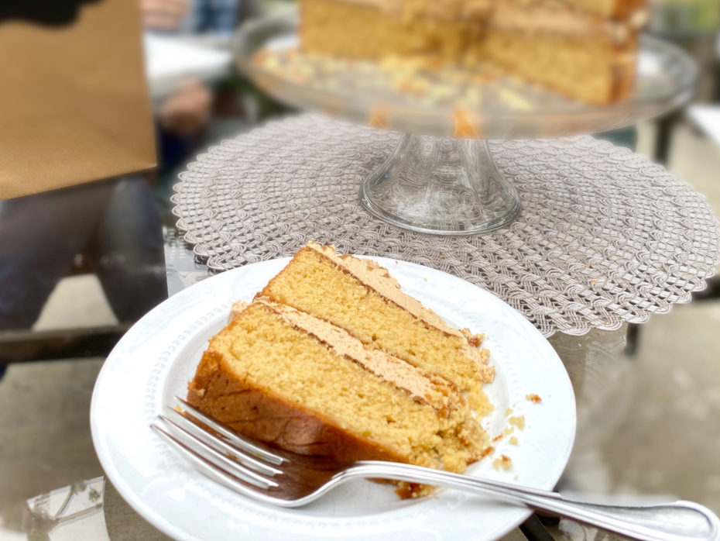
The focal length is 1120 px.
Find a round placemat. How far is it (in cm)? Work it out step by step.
Location: (529, 262)
Endpoints: (176, 186), (719, 253)
Size in pixels = sqrt((719 - 176)**2 + (253 - 186)**2) = 547 px
Real size ~ 34.1 cm
Distance from the camera = focal length * real size / size in pixels = 1120 * 34.1 / 547 = 69.8 cm
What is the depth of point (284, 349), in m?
0.547
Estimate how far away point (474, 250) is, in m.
0.670
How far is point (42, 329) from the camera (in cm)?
63.8
